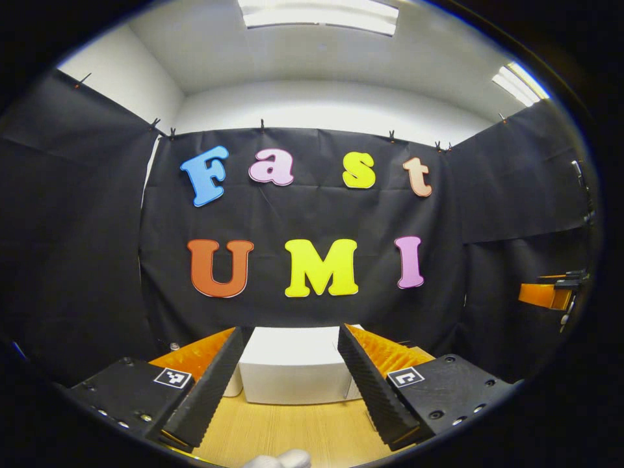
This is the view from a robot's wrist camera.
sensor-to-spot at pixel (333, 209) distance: 0.95 meters
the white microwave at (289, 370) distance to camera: 0.40 meters
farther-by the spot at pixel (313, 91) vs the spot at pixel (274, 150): 0.26 meters
